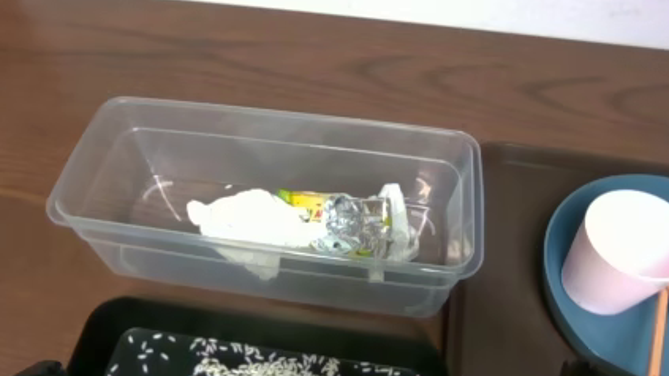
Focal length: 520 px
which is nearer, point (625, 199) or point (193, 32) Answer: Point (625, 199).
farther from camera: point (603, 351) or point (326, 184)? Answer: Point (326, 184).
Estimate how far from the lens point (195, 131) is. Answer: Approximately 454 millimeters.
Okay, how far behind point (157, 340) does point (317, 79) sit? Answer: Approximately 197 millimeters.
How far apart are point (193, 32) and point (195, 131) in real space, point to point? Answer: Approximately 255 millimeters.
